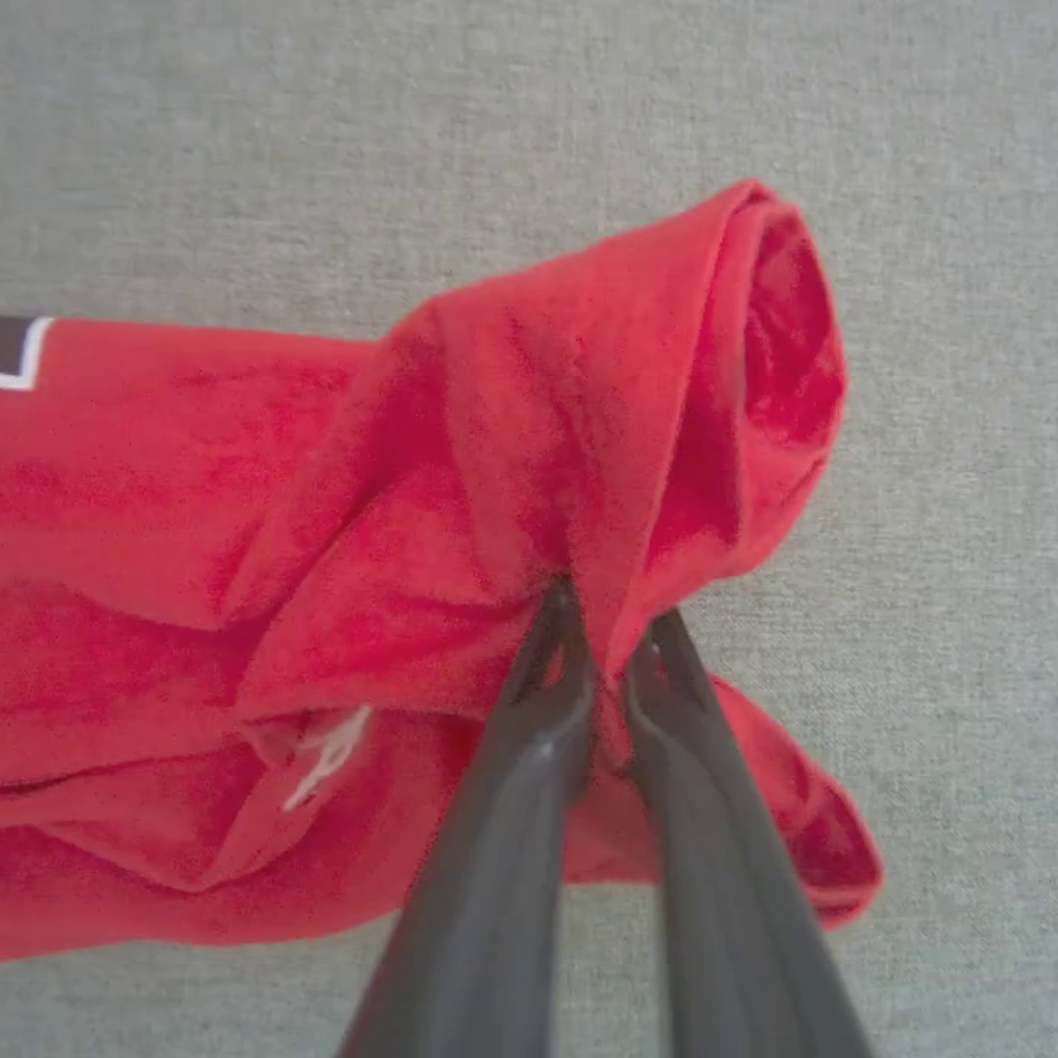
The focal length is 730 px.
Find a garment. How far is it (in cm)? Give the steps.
Location: (91, 578)
Opposite edges: (198, 329), (272, 939)
Size in pixels = √((272 - 198)² + (939 - 329)²) = 614 px
True size ≈ 10.7 cm
Distance = focal length × true size / size in pixels = 730 × 10.7 / 614 = 12.7 cm
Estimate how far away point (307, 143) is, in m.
0.15
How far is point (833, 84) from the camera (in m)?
0.16
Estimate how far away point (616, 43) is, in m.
0.16
